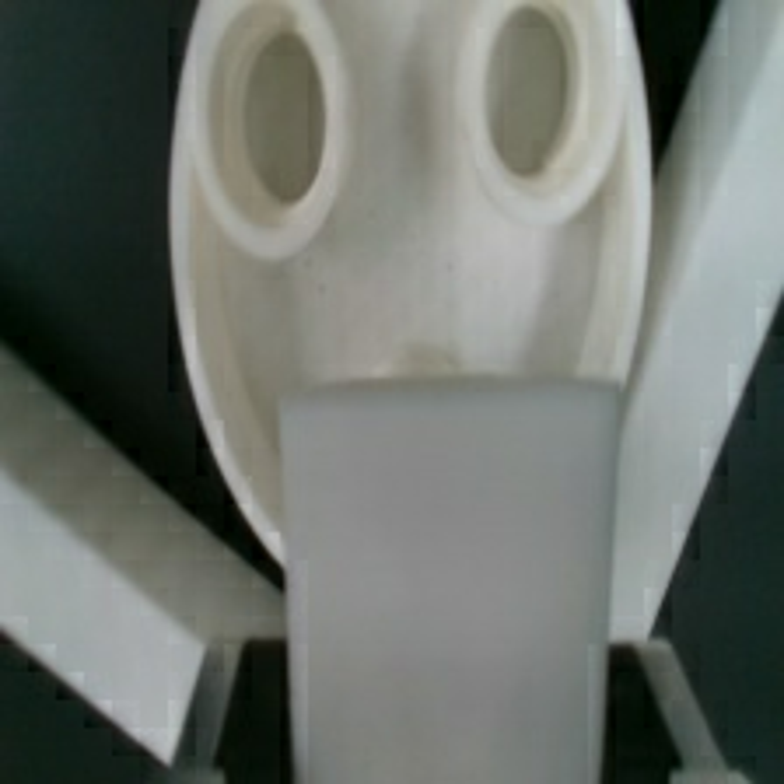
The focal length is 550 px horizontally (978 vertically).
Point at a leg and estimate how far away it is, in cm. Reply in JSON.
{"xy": [449, 579], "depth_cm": 6.8}
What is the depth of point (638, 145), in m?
0.12
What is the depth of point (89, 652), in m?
0.13
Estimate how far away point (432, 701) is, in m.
0.07
